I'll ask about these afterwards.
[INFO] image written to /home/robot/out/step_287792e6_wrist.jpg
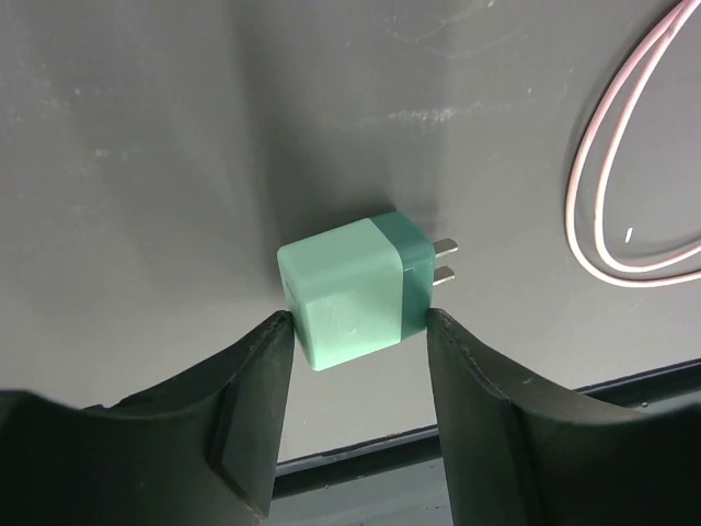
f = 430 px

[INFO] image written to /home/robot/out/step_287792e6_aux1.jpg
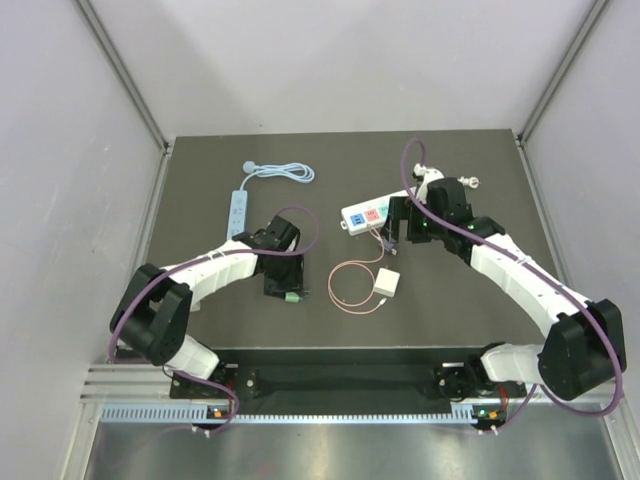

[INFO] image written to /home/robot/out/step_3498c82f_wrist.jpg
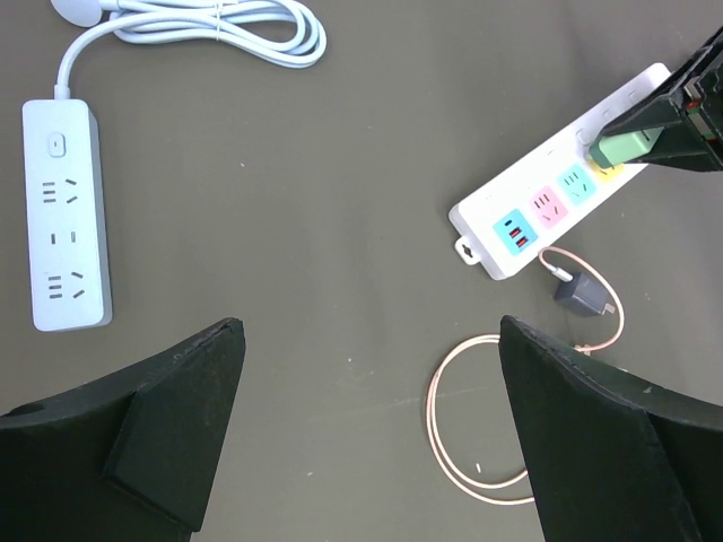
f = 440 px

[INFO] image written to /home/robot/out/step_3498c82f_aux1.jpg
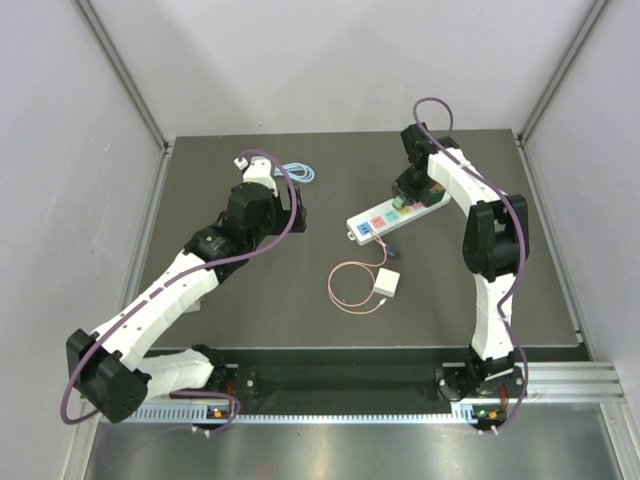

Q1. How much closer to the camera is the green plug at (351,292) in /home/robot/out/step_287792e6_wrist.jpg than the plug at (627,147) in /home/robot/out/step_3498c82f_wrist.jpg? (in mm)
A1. 245 millimeters

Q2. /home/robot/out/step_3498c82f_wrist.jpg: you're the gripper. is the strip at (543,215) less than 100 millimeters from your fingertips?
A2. no

